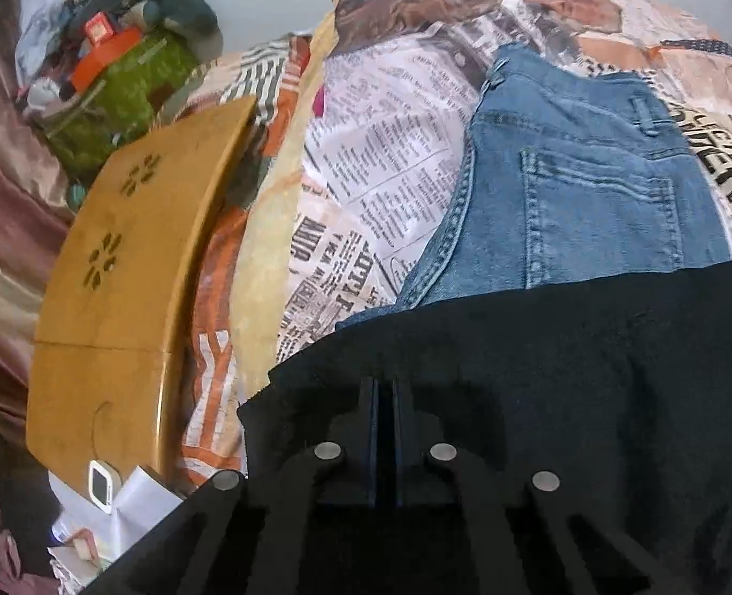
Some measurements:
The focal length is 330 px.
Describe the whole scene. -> Blue jeans and a piece of black cloth lie on a bed covered with a newspaper-style print in white, orange and black. A brown wooden panel with cut-out flower shapes stands to the left, with a green bag and other clutter behind it. Dark gripper parts with round grey dots show at the bottom.
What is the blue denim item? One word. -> Jeans
From where the camera sits, does the spot at pixel (x=305, y=140) lie nearer than the spot at (x=573, y=388)? -> No
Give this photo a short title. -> Clothes on a Printed Bed Cover
Estimate depth: the spot at pixel (x=343, y=350). Use a full sentence. -> The depth of the spot at pixel (x=343, y=350) is 145mm.
